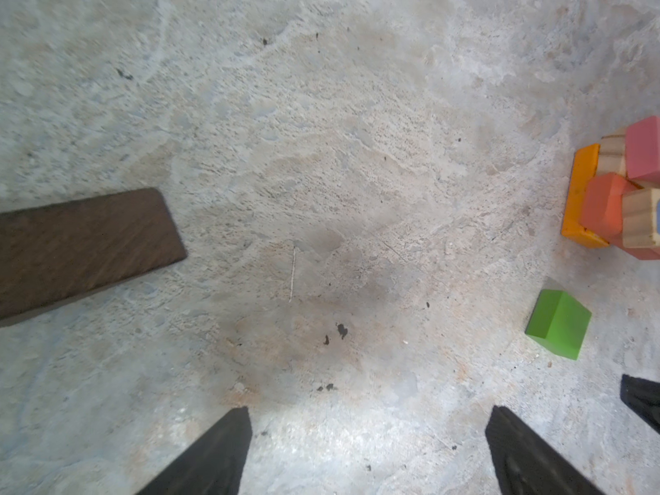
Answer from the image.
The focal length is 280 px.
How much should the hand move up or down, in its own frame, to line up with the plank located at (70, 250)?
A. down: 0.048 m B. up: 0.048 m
B
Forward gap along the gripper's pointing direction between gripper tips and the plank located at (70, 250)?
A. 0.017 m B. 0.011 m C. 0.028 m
C
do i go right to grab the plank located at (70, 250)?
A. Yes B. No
B
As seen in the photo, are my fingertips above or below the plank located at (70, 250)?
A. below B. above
A
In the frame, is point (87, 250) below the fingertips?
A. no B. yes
A
